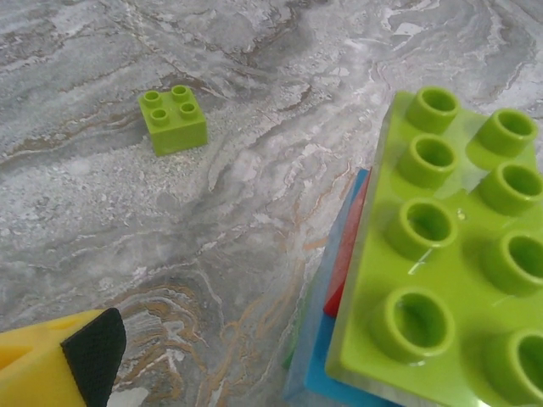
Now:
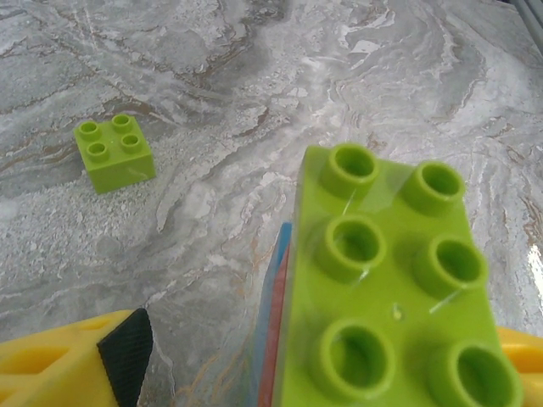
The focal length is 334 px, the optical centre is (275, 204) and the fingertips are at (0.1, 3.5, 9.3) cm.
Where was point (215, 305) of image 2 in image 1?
[260, 257]
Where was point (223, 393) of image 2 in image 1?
[266, 330]
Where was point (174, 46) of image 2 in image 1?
[223, 27]
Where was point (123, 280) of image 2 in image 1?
[179, 230]
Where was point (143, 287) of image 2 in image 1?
[197, 237]
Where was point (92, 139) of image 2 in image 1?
[155, 106]
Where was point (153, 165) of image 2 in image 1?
[205, 132]
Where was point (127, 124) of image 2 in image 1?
[185, 94]
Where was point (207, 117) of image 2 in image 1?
[254, 92]
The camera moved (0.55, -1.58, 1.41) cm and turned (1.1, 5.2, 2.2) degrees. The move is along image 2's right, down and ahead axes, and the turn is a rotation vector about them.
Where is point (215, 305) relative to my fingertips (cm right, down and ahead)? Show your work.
Same point in image 1: (260, 257)
Lens distortion: small
Without the rotation = (260, 257) rotated by (-1.1, -5.2, -2.2) degrees = (232, 265)
Parallax in y = 265 - 305 = -40 px
Pixels from centre = 265 - 204 = 61 px
Depth = (focal length * move down - pixels from centre * move ahead) / parallax = (334 * (-1.58) - 61 * 1.41) / (-40) = (-527.72 - 86.01) / (-40) = -613.73 / (-40) = 15.3 cm
Right of the camera = (x - centre x) * depth / focal length = (215 - 275) * 15.3 / 334 = -2.7 cm
Down from the camera = (y - centre y) * depth / focal length = (305 - 204) * 15.3 / 334 = 4.6 cm
From the fingertips = (right, down, depth) - fingertips = (-2.7, 4.6, 15.3) - (0.1, 3.5, 9.3) = (-2.8, 1.1, 6.0) cm
Between the fingers? no
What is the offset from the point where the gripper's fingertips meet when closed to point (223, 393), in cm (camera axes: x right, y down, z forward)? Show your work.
Same point in image 1: (266, 330)
Lens distortion: small
Without the rotation = (266, 330) rotated by (-1.1, -5.2, -2.2) degrees = (240, 339)
Parallax in y = 339 - 393 = -54 px
Pixels from centre = 339 - 204 = 135 px
Depth = (focal length * move down - pixels from centre * move ahead) / parallax = (334 * (-1.58) - 135 * 1.41) / (-54) = (-527.72 - 190.35) / (-54) = -718.07 / (-54) = 13.3 cm
Right of the camera = (x - centre x) * depth / focal length = (223 - 275) * 13.3 / 334 = -2.1 cm
Down from the camera = (y - centre y) * depth / focal length = (393 - 204) * 13.3 / 334 = 7.5 cm
From the fingertips = (right, down, depth) - fingertips = (-2.1, 7.5, 13.3) - (0.1, 3.5, 9.3) = (-2.2, 4.0, 4.0) cm
Between the fingers? no
